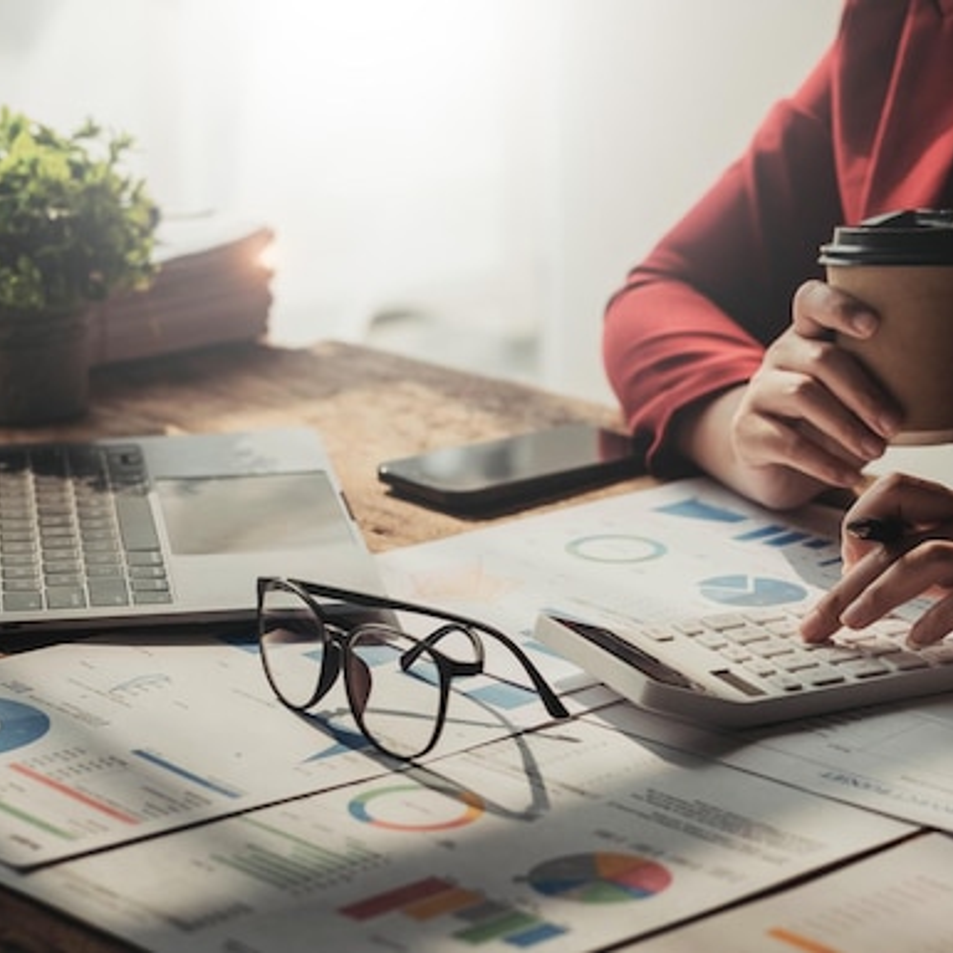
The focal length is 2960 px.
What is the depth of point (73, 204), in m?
1.704
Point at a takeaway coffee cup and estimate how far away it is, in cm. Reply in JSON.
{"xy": [917, 313], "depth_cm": 138.4}
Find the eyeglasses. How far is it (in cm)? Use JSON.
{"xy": [377, 659], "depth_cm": 131.8}
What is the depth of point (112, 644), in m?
1.339
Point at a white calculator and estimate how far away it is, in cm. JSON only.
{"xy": [758, 664], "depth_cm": 128.2}
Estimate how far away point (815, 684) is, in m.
1.263
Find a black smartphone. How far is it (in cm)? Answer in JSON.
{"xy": [516, 469], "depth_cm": 161.8}
